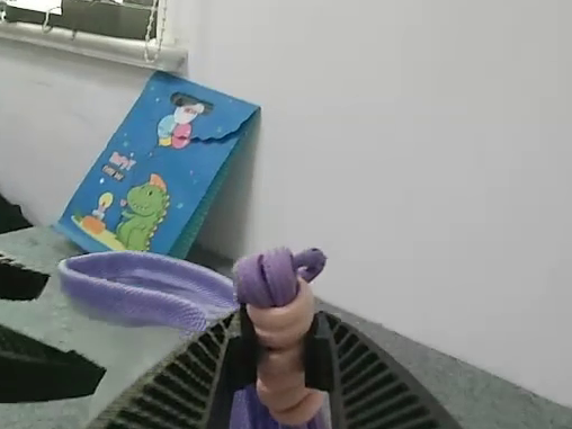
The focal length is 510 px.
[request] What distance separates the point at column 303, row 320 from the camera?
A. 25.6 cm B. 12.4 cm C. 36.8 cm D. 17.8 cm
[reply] B
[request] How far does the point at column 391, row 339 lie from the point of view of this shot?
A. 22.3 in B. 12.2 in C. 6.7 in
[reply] A
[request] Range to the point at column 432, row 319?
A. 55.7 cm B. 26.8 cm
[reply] A
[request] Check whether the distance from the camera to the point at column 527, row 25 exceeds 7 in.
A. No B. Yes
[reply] B
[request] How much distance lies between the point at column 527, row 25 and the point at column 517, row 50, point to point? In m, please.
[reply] 0.022 m
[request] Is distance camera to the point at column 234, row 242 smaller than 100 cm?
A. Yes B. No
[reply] A
